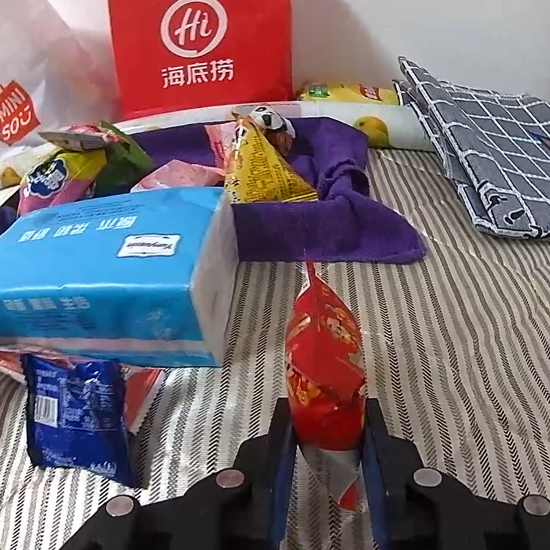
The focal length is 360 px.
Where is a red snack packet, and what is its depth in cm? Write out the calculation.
Pixel: (324, 336)
Opposite edges: (287, 386), (365, 384)
Apparent size = √((365 − 287)² + (386 − 384)²) = 78 px
Physical size ≈ 2.0 cm
Depth = focal length × physical size ÷ apparent size = 360 × 2.0 ÷ 78 = 9.2 cm
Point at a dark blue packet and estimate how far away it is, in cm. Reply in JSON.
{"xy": [74, 406], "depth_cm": 11.6}
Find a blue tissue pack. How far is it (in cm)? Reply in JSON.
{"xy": [127, 278], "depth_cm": 12.6}
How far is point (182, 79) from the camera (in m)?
0.350
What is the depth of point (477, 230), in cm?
26.7
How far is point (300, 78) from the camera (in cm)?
46.1
